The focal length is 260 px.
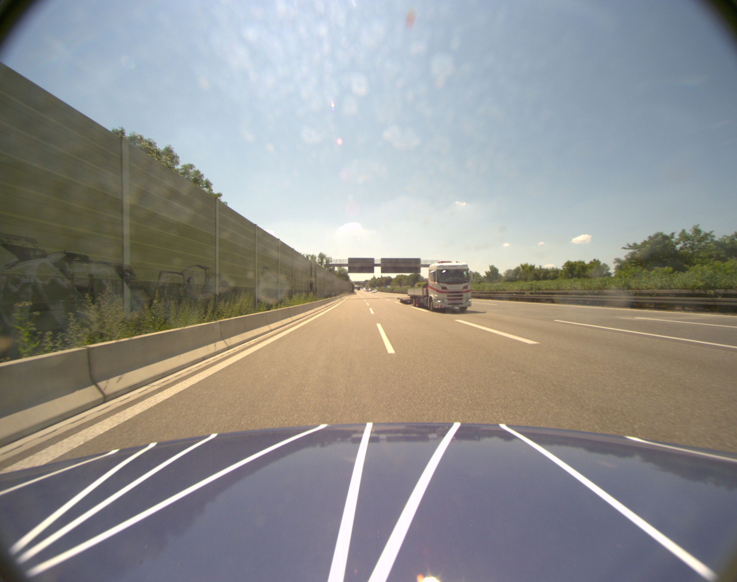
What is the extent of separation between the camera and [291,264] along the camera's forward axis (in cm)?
2185

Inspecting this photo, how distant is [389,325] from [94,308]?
9838mm

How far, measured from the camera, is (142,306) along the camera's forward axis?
7.05m

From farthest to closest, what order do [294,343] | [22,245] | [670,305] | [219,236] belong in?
1. [670,305]
2. [219,236]
3. [294,343]
4. [22,245]

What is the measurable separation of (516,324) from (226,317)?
472 inches

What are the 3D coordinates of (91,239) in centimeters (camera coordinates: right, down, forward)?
(-619, -121, 576)

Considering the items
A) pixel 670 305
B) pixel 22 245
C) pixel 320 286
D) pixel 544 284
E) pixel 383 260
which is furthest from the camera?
pixel 383 260

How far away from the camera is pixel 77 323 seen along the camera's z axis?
4874 millimetres

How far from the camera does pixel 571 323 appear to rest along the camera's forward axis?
11.1m

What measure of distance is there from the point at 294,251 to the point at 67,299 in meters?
17.7

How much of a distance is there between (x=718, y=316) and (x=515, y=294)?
16093 mm

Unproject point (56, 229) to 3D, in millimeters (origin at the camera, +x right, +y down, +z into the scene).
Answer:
(-6155, -1269, 5081)

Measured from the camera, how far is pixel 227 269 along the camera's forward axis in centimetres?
1143

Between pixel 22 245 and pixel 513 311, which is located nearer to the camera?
pixel 22 245

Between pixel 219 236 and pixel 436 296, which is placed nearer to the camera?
pixel 219 236

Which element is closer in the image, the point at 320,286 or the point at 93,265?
the point at 93,265

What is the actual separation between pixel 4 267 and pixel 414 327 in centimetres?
1108

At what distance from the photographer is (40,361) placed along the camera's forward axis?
3.82m

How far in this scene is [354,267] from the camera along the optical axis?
5974 cm

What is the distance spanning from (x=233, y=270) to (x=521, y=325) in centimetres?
1304

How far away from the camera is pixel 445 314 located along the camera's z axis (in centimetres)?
1689

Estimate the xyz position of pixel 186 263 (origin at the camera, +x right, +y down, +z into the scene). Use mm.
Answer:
(-6251, -1022, 8818)

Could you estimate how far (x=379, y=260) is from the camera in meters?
58.7
